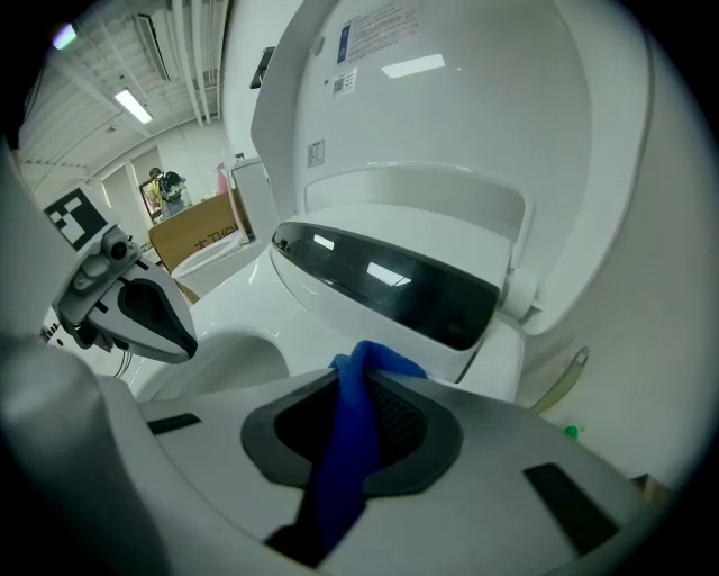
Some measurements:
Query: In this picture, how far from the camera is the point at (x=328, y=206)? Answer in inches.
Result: 10.1 inches
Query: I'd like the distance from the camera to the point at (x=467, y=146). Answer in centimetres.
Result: 9.8 centimetres
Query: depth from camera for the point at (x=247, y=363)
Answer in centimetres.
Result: 29.1 centimetres
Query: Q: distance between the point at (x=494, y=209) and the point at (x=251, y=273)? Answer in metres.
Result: 0.332 metres
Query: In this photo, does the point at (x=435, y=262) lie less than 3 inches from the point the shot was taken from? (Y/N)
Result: N
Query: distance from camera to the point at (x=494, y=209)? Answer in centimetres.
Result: 10.6 centimetres
